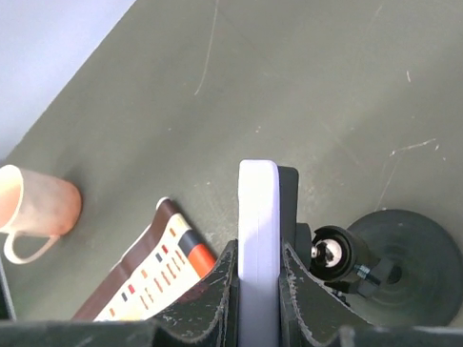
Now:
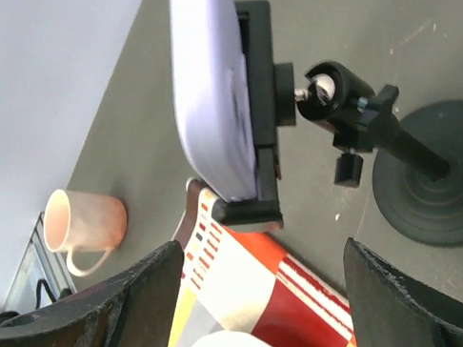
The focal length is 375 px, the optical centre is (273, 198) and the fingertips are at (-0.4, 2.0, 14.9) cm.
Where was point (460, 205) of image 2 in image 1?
[406, 308]
